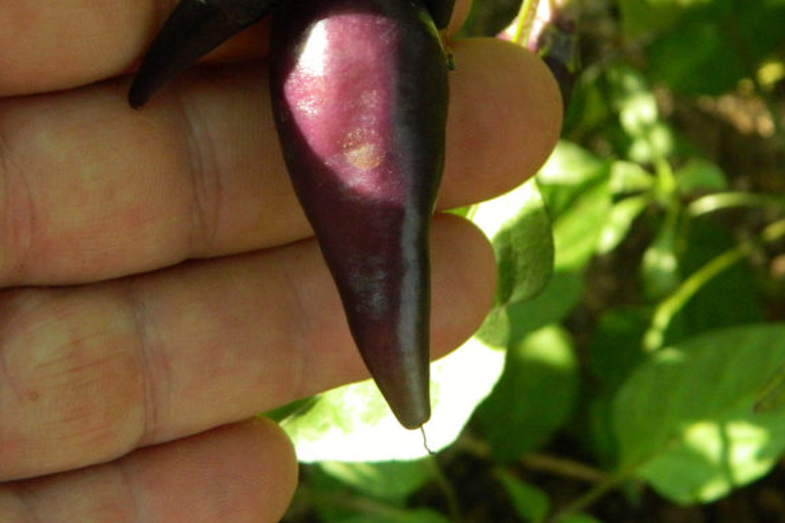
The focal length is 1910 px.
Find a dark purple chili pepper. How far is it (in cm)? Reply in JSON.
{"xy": [368, 156], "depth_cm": 25.0}
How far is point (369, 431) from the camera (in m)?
0.302
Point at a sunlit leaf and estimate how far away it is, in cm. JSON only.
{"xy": [709, 412], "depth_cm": 36.9}
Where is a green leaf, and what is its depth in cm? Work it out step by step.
Position in the image: (373, 420)
Opposite edges: (298, 452), (505, 358)
Size in the image = sqrt((505 - 298)^2 + (452 - 358)^2) = 227 px
Real size ≈ 3.6 cm
Depth = focal length * real size / size in the image = 1910 * 3.6 / 227 = 30.3 cm
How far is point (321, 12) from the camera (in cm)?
25.5
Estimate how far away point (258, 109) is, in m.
0.291
